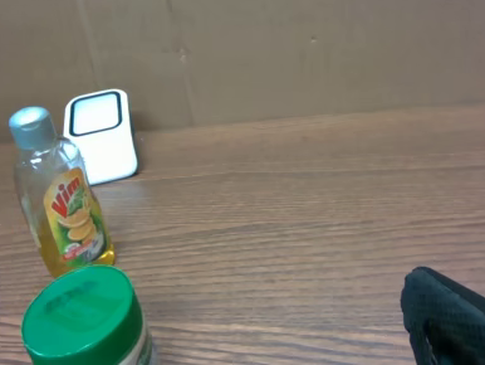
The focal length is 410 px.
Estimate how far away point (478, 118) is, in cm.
52.3
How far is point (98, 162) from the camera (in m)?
0.53
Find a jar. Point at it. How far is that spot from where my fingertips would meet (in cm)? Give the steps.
Where the fingertips would meet: pixel (207, 286), depth ≈ 9.5 cm
Jar: pixel (84, 327), depth ≈ 22.2 cm
Ahead = object depth - fingertip depth = 22.2 - 9.5 = 12.7 cm
Right of the fingertips ≈ -6.8 cm
Down from the fingertips ≈ 7.0 cm
Distance = sqrt(ahead^2 + right^2 + down^2) = sqrt(12.7^2 + (-6.8)^2 + 7.0^2) = 16.0 cm
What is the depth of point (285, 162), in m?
0.51
